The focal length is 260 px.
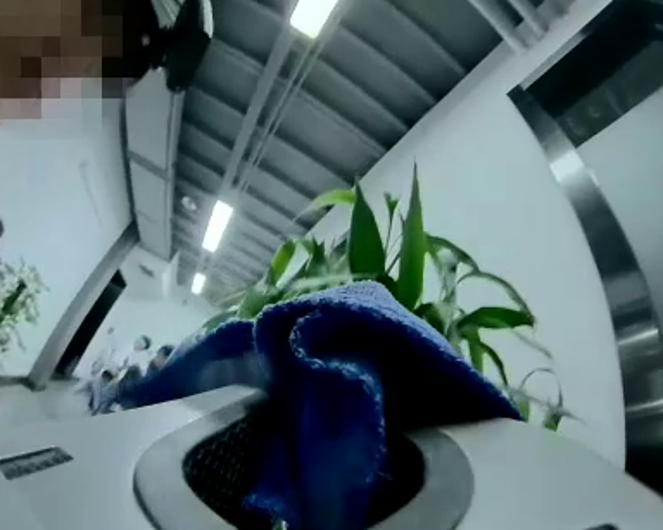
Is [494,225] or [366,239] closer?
[366,239]

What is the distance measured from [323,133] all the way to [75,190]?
3061mm

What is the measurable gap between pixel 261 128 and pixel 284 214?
1.197 meters

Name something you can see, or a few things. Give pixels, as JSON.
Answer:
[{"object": "cloth", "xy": [328, 372]}, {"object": "plant", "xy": [399, 261]}]

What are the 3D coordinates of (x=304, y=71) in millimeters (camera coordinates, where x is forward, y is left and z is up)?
(1687, 183, 1472)

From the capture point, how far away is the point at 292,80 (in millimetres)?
1747

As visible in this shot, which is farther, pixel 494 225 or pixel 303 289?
pixel 494 225

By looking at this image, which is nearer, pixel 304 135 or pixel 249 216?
pixel 304 135

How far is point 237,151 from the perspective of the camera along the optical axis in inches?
95.83

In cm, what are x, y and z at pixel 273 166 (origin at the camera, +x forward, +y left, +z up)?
(260.8, 60.8, 104.4)

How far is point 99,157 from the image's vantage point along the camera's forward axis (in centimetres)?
239.8

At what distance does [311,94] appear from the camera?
1866mm

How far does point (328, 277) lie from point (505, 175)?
897 mm

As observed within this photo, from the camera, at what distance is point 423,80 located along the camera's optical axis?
1.598m

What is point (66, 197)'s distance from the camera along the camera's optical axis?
2148 millimetres

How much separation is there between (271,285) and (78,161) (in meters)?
3.333

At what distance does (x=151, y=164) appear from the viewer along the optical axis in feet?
8.071

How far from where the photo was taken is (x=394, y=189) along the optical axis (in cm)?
168.5
